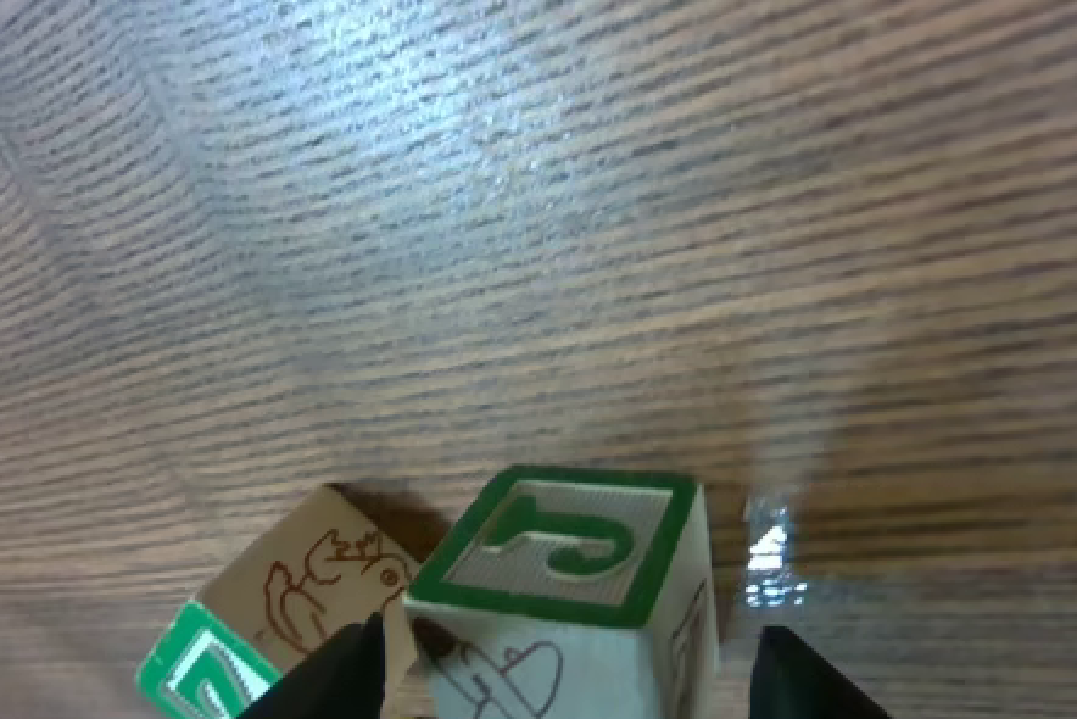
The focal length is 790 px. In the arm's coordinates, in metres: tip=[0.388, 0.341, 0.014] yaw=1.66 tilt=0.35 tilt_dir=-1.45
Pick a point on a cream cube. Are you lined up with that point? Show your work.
Cream cube: pixel (561, 595)
Spot straight below the gripper: (566, 662)
Error right in the picture ≈ 0.001 m
Error up in the picture ≈ 0.013 m
Picture right, in the arm's axes = (cos(yaw), sin(yaw)) = (cos(1.66), sin(1.66)) = (-0.089, 0.996)
Picture up, in the arm's axes = (-sin(yaw), cos(yaw)) = (-0.996, -0.089)
Move = error right × picture right + error up × picture up = 0.001 × (-0.089, 0.996) + 0.013 × (-0.996, -0.089) = (-0.013, 0.000) m
Target = tip + move = (0.388, 0.341) + (-0.013, 0.000) = (0.375, 0.341) m
Length of the move = √((-0.013)² + 0.000²) = 0.013 m
Lined up (within 0.02 m)? 0.013 < 0.02, so yes
